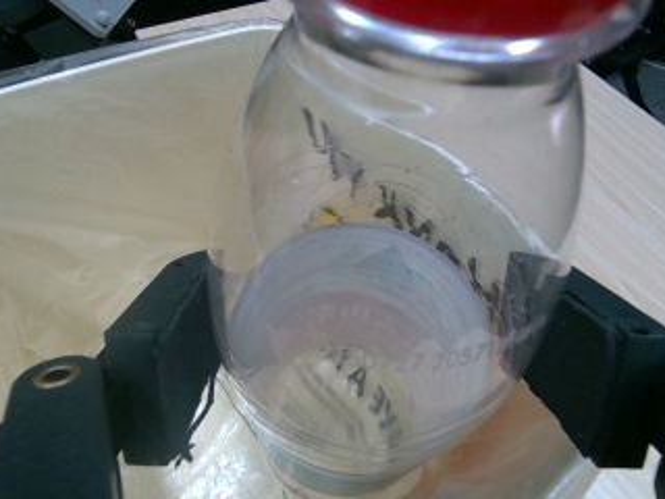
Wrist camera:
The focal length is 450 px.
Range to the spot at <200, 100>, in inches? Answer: approx. 6.4 in
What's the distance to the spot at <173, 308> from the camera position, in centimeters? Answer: approx. 7.3 cm
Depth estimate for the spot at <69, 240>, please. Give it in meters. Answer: approx. 0.170 m
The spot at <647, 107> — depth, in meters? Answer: approx. 1.485 m
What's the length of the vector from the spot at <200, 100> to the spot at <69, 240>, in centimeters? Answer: approx. 7.3 cm
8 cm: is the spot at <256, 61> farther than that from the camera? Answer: yes
